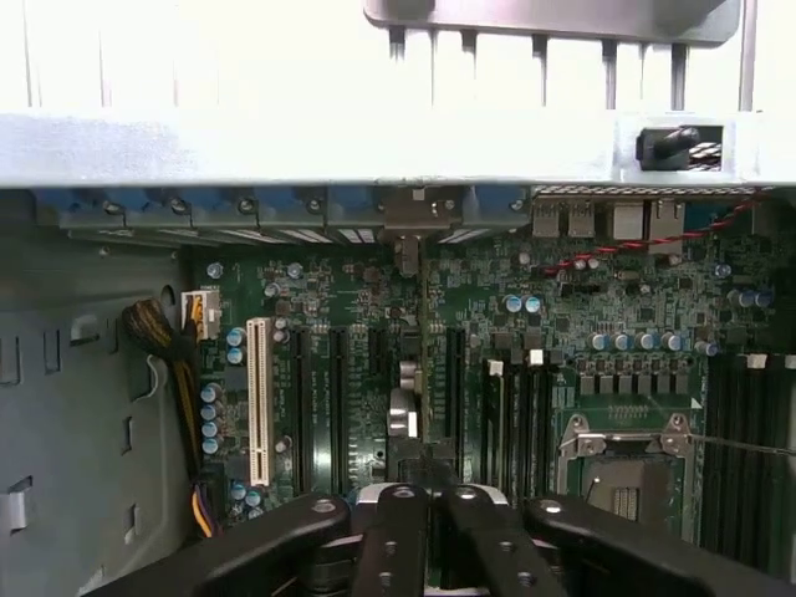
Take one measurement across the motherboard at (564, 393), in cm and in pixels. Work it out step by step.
Actual span ≈ 30.5 cm
Endpoints: (201, 389), (769, 396)
Span in the image = √((769 - 201)² + (396 - 389)²) = 568 px
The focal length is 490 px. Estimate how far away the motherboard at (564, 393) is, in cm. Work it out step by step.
Depth = focal length · actual span / span in the image = 490 · 30.5 / 568 = 26.3 cm
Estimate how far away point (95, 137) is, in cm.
10.4
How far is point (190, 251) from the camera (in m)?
0.257
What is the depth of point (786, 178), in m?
0.109
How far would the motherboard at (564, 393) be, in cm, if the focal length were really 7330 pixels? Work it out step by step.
Depth = focal length · actual span / span in the image = 7330 · 30.5 / 568 = 393.6 cm
